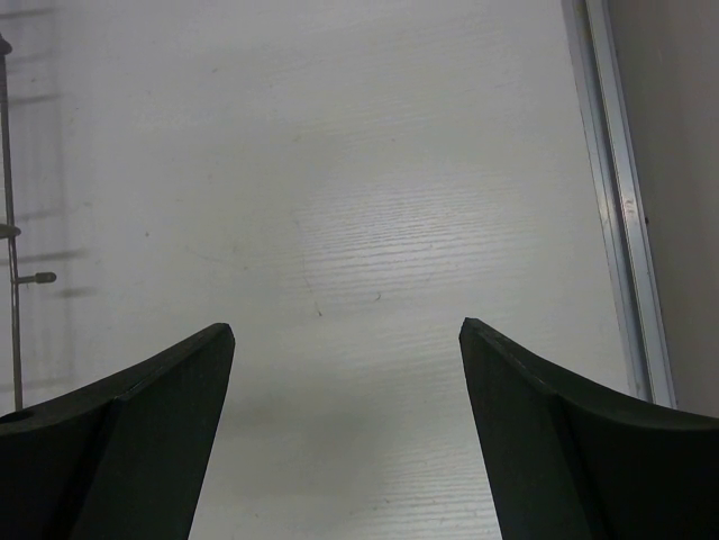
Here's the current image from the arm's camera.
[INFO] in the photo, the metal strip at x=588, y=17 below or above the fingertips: Above.
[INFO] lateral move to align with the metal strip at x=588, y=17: Right by 162mm.
